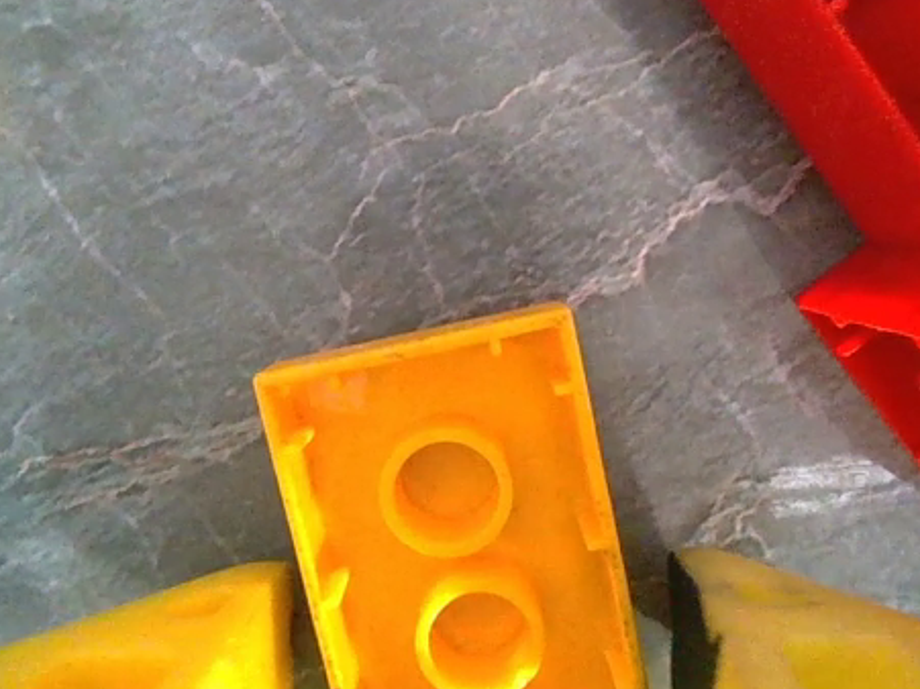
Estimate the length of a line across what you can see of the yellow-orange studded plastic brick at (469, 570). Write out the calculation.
Real span ≈ 3.1 cm
Edge pixels: (310, 602), (616, 541)
Span in the image = sqrt((616 - 310)^2 + (602 - 541)^2) = 312 px
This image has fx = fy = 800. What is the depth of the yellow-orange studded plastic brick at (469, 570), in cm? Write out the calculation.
Depth = focal length * real span / span in the image = 800 * 3.1 / 312 = 7.9 cm
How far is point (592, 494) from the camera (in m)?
0.079
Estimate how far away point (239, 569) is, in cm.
8.7
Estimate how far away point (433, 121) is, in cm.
8.9
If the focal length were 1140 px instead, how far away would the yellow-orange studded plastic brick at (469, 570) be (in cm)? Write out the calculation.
Depth = focal length * real span / span in the image = 1140 * 3.1 / 312 = 11.3 cm
